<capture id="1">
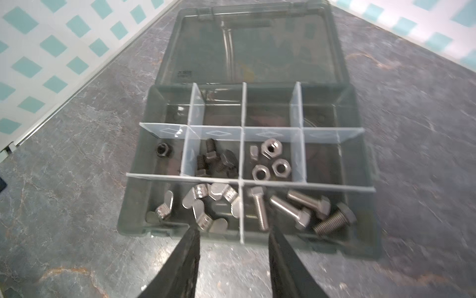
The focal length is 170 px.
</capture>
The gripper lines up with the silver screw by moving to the right.
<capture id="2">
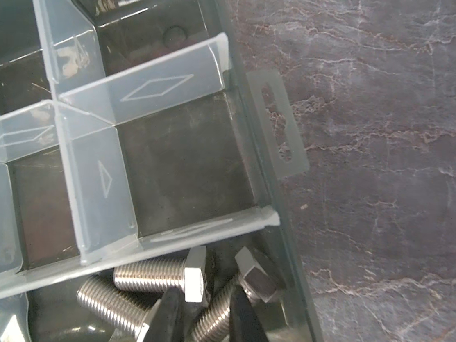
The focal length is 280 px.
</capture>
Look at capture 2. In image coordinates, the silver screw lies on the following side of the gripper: left.
